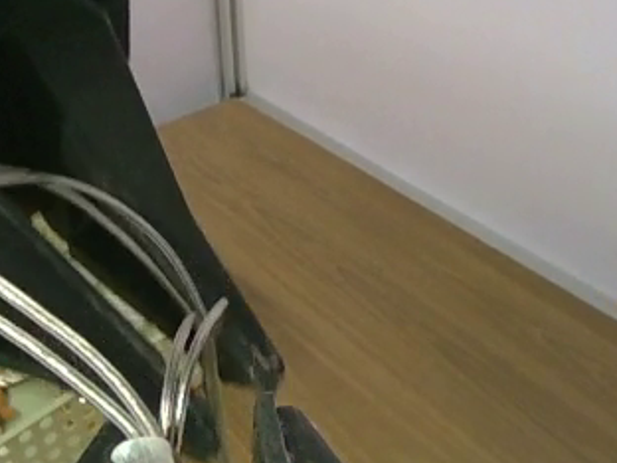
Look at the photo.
Does the point at (145, 285) or the point at (402, 74) sit farther from the camera?
(1) the point at (145, 285)
(2) the point at (402, 74)

(2) the point at (402, 74)

Estimate how far the point at (534, 30) lies from the point at (26, 171) in the physical scene.
(1) 22.0 inches
(2) 5.5 inches
(3) 13.8 inches
(4) 8.7 inches

(1) 22.0 inches

Need depth of the point at (315, 274) from the camera.
(1) 13.7 inches
(2) 55.3 inches
(3) 111.2 inches
(4) 27.5 inches

(4) 27.5 inches

Estimate how far from the lens the point at (354, 380) is.
(1) 23.5 inches
(2) 40.7 inches

(1) 23.5 inches

Work out how far the point at (26, 171) is from the camera's viewpoint.
(1) 3.4 inches
(2) 1.9 inches
(3) 6.3 inches

(3) 6.3 inches

